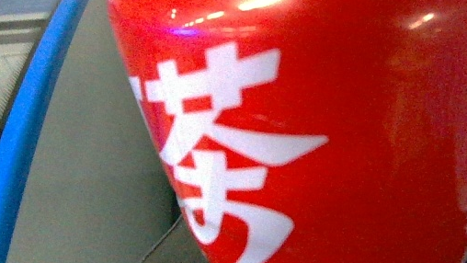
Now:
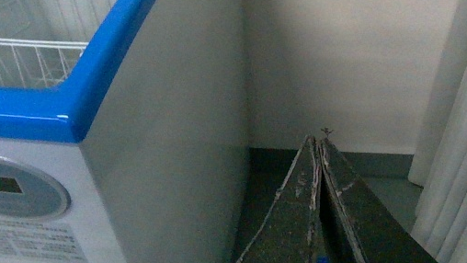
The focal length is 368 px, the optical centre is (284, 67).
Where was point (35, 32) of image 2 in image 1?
out of view
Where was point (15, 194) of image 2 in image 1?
out of view
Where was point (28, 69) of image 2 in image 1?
out of view
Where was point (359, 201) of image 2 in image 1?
on the gripper
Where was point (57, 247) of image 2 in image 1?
out of view
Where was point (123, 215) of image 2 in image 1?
out of view
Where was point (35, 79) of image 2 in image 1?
out of view
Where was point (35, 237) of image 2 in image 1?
out of view
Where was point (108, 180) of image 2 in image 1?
out of view
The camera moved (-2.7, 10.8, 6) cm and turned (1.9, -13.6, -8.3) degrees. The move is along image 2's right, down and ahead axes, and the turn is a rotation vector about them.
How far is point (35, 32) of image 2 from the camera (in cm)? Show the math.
Match in image 1: out of view, so can't triangulate
Depth by eye ≈ 79.4 cm
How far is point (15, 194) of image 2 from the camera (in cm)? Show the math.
Match in image 1: out of view, so can't triangulate
Depth by eye ≈ 31.6 cm
